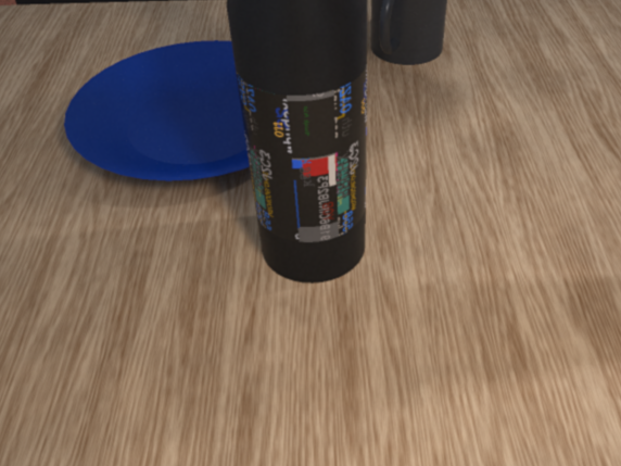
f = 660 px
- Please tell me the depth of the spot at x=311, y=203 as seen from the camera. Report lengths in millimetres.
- It's about 410 mm away.
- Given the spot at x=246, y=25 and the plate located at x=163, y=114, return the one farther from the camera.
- The more distant is the plate located at x=163, y=114.
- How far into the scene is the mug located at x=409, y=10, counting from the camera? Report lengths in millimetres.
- That's 628 mm.
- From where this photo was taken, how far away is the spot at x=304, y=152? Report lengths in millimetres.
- Close to 383 mm.
